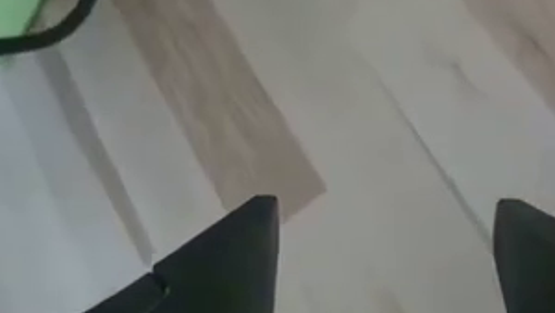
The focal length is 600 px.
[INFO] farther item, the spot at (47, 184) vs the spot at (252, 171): The spot at (47, 184)
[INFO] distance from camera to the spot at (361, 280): 23.7 centimetres
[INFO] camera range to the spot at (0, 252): 34.7 centimetres
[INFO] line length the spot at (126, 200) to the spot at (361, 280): 12.8 centimetres
